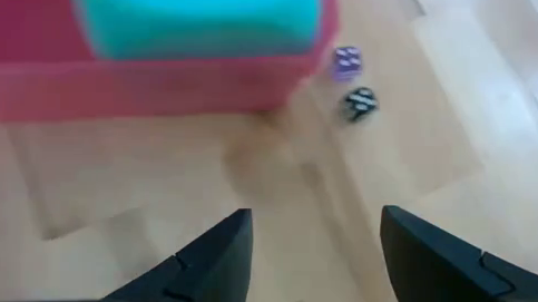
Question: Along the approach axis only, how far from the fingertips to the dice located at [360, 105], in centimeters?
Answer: About 9.3 cm.

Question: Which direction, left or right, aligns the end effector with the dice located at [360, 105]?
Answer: Right.

